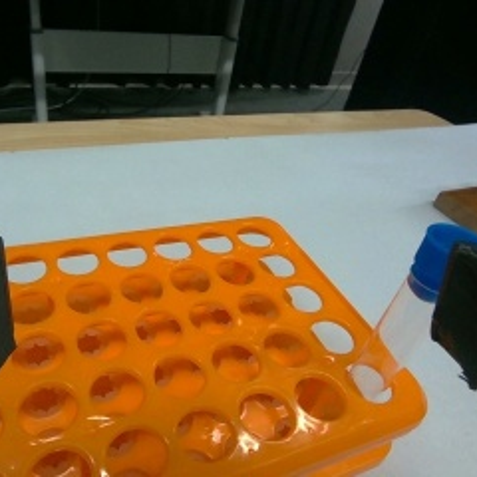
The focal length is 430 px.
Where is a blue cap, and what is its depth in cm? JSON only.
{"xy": [430, 269], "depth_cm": 10.8}
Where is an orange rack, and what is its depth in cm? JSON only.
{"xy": [191, 334], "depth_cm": 16.7}
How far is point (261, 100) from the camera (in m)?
2.364
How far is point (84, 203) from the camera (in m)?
0.311
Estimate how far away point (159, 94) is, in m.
2.204
